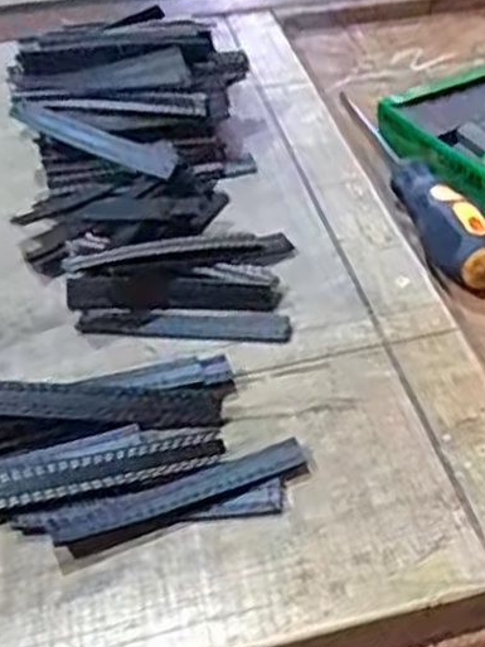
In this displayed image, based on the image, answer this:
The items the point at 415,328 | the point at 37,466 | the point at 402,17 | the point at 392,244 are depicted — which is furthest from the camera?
the point at 402,17

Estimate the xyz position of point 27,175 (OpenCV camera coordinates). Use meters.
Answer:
(-0.117, -0.081, 0.525)

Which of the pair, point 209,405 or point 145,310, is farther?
point 145,310

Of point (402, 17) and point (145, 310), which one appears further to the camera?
point (402, 17)

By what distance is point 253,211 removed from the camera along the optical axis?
0.465 meters

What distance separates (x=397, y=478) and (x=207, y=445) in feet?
0.235

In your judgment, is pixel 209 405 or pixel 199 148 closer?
pixel 209 405

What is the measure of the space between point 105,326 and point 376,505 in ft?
0.516

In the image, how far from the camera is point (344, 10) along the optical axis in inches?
28.17

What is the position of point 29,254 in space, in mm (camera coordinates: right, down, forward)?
(-101, -33, 455)

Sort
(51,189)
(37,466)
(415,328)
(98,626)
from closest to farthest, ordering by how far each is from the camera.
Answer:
1. (98,626)
2. (37,466)
3. (415,328)
4. (51,189)

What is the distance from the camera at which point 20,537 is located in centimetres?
32.0

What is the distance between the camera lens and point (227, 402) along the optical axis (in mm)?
358

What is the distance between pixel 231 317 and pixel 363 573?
145mm

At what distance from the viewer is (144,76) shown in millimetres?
502

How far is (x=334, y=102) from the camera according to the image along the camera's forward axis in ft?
1.999

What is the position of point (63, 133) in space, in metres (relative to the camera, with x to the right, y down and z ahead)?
(-0.093, -0.100, 0.502)

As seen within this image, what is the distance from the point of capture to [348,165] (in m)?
0.495

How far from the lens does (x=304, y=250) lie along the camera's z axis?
43.8 cm

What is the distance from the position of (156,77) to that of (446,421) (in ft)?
0.862

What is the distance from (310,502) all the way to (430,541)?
0.045 metres

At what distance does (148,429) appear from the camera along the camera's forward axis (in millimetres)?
343

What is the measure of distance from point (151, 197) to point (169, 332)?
86 mm
